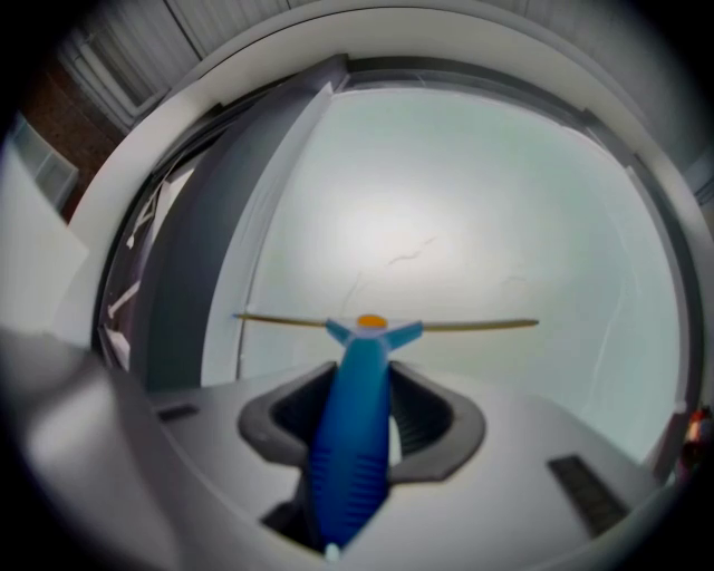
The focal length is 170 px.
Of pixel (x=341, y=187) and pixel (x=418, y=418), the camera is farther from pixel (x=341, y=187).
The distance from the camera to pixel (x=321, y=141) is 298 mm.
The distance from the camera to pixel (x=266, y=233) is 234 mm.
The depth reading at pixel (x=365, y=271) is 193 mm.
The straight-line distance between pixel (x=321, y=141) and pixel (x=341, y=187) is 181 mm.
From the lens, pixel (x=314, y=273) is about 202 mm away.
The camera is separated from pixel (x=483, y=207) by 194 mm.
